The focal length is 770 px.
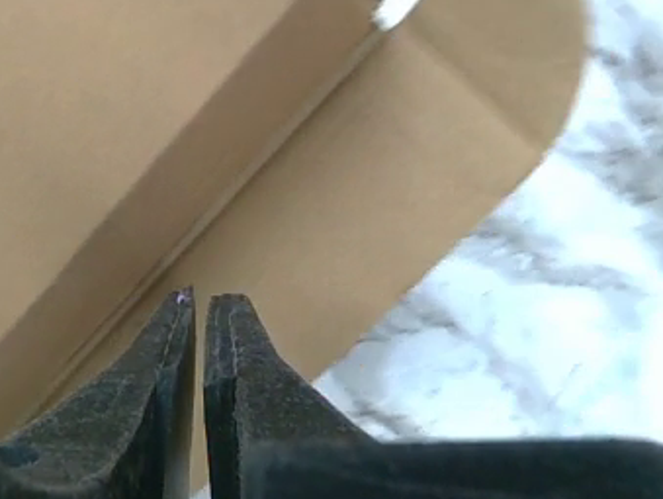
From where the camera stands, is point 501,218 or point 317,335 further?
point 501,218

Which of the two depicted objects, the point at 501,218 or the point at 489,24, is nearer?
the point at 489,24

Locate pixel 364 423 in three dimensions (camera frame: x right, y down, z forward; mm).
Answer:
(13, 72, 330)

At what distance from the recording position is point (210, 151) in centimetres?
16.1

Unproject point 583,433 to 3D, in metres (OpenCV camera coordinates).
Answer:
(0.103, 0.076, 0.337)

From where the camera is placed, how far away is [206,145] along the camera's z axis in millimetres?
157

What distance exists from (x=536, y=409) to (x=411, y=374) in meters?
0.05

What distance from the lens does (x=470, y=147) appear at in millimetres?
176

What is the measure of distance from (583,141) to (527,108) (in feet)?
0.65

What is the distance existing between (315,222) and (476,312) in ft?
0.56

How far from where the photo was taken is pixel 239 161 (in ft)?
0.58

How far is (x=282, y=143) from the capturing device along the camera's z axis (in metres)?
0.19

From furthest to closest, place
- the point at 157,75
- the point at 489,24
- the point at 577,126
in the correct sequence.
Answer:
the point at 577,126, the point at 489,24, the point at 157,75

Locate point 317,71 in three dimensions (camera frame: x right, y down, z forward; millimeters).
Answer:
(-3, -39, 168)

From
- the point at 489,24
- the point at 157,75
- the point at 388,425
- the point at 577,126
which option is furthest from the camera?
the point at 577,126

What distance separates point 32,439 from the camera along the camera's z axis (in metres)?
0.08

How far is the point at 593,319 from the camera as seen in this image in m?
0.34

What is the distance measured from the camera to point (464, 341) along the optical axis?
33.9 centimetres

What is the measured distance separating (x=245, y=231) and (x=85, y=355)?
55mm

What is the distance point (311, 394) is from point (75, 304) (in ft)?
0.31

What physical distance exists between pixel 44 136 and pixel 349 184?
2.78 inches

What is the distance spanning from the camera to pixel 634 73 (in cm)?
36.5
